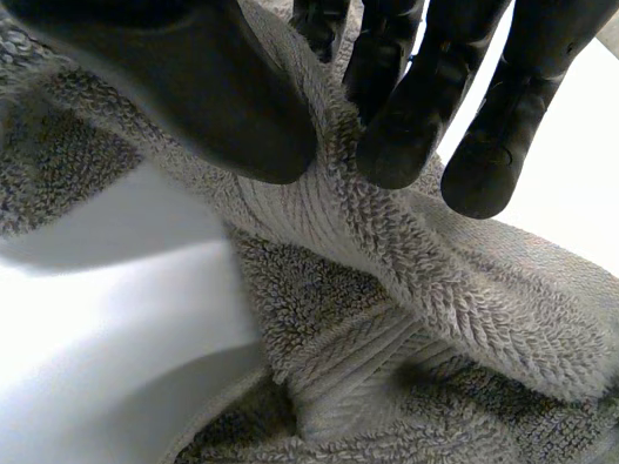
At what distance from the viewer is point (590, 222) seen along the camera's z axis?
368 millimetres

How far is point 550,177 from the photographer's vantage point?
0.39 meters

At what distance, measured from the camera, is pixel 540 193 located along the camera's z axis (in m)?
0.37

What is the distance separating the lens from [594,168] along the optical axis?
0.41 meters

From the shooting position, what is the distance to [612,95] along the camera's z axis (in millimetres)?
509

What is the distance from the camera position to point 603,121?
18.31 inches
